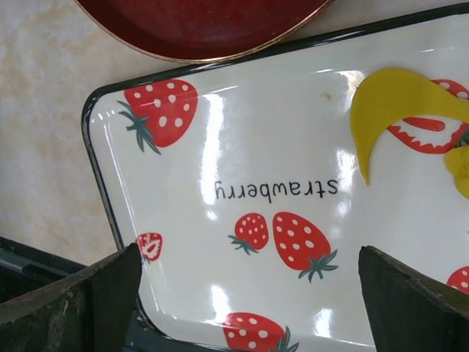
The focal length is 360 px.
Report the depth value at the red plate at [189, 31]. Estimated at 10.8 inches.
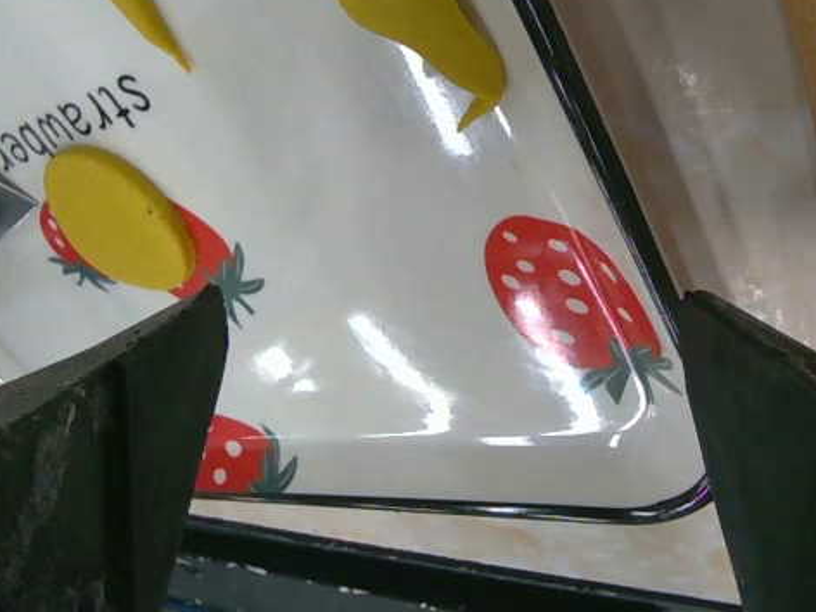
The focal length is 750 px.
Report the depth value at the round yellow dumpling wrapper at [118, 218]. Estimated at 9.3 inches.
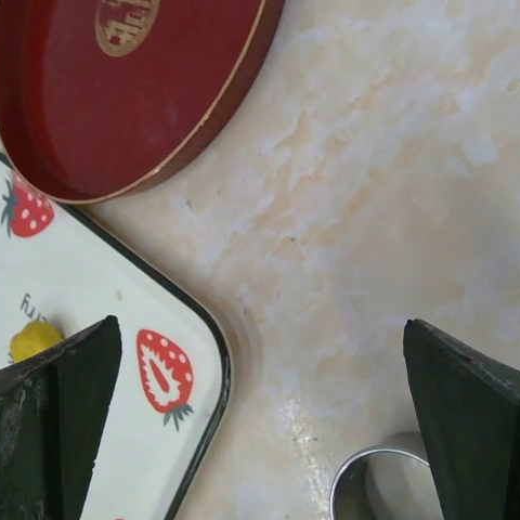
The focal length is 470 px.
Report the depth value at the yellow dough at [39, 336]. Estimated at 13.7 inches.
